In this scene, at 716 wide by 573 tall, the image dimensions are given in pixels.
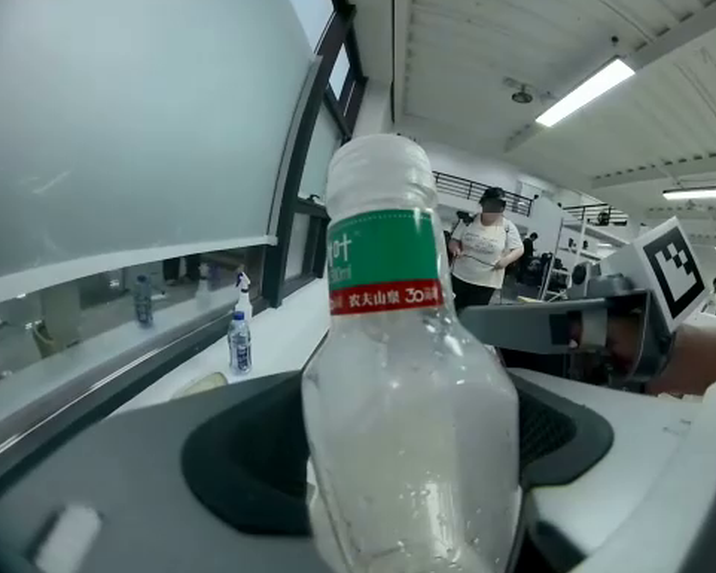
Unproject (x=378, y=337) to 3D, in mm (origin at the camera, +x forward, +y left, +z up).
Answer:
(77, -7, -18)

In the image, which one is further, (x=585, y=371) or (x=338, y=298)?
(x=585, y=371)

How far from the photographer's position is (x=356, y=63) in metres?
1.613

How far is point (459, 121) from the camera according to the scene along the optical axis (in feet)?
8.650

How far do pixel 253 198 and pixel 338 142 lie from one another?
1.291m

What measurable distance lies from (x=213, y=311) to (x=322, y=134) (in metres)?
1.466

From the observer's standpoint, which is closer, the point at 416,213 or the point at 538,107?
the point at 416,213

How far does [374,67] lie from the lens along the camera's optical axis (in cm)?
167.2

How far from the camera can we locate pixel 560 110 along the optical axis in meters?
1.190

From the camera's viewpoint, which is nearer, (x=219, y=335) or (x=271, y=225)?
(x=219, y=335)

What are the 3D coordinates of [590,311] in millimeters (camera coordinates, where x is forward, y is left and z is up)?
(91, -136, -19)

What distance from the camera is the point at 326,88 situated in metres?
1.189

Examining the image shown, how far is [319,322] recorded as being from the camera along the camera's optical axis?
56.41 inches

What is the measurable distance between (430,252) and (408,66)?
301.8cm

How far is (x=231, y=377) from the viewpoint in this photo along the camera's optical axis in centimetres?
80.2

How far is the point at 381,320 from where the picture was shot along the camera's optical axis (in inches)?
3.10

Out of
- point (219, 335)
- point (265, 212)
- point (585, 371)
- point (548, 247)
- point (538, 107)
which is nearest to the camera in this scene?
point (585, 371)

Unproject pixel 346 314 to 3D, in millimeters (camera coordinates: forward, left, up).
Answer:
(85, 5, -11)

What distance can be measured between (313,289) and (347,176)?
1.963 m

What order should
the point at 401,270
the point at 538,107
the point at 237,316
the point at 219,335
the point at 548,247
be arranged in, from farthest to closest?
the point at 548,247 → the point at 538,107 → the point at 219,335 → the point at 237,316 → the point at 401,270

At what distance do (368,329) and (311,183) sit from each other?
1878 millimetres

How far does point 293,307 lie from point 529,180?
23.235 feet

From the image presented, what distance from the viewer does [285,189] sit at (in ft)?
4.252
